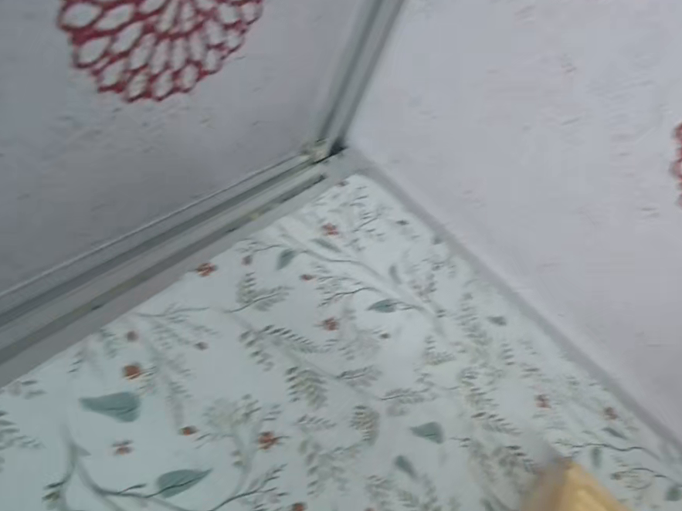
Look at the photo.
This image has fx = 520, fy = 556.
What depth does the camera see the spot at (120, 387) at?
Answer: The camera is 34.8 cm from the spot at (120, 387).
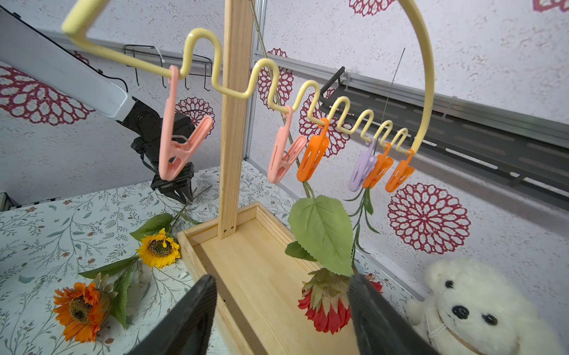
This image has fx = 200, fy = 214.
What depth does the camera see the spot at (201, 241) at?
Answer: The camera is 50.6 cm from the spot at (201, 241).
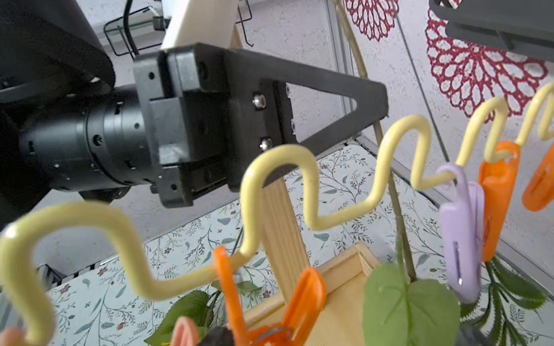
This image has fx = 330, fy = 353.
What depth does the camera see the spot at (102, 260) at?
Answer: The camera is 83.7 cm from the spot at (102, 260).
